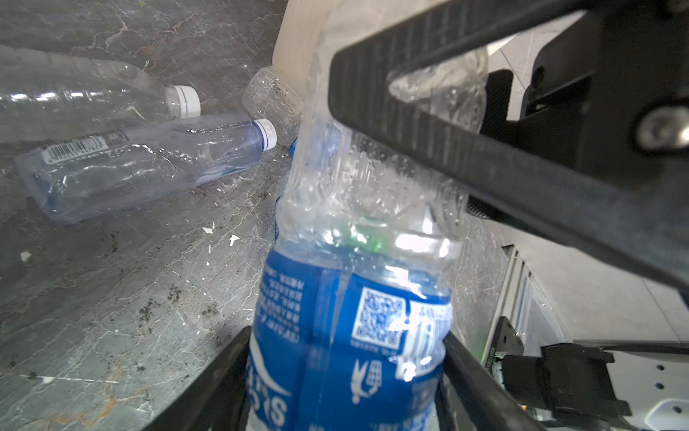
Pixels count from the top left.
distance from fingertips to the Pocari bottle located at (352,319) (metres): 0.044
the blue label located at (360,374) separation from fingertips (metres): 0.039
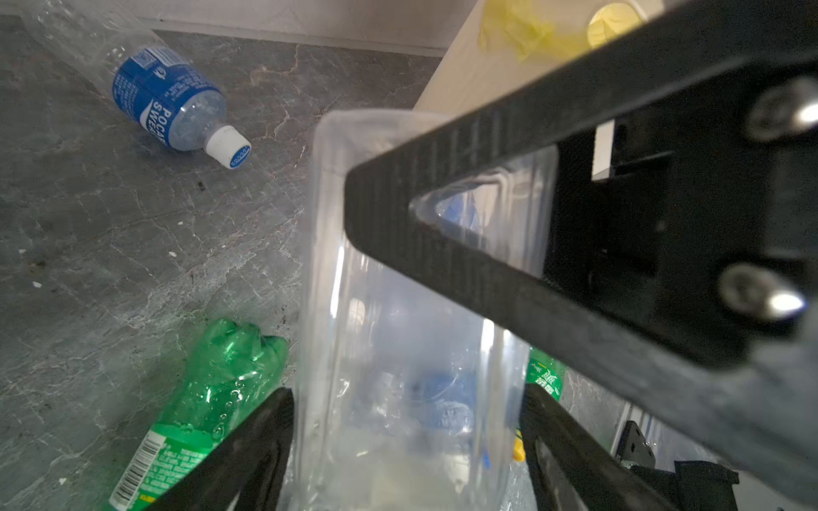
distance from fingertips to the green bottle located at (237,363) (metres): 0.154
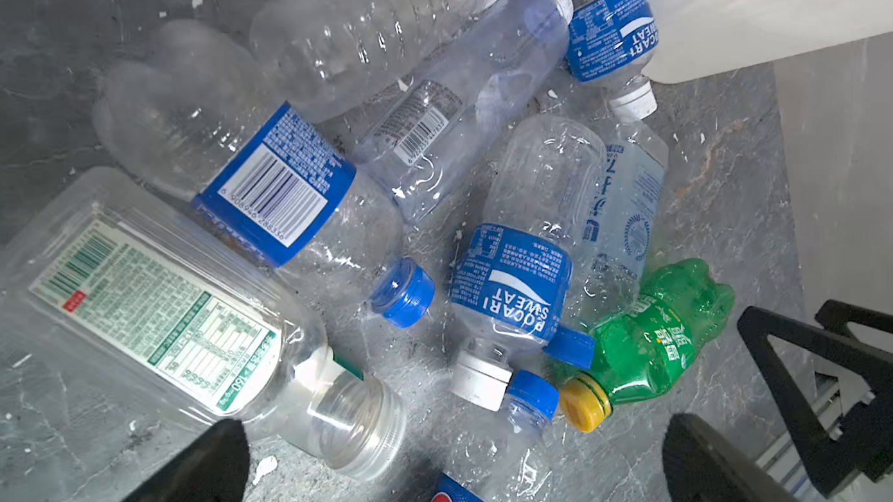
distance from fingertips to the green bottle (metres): 0.241
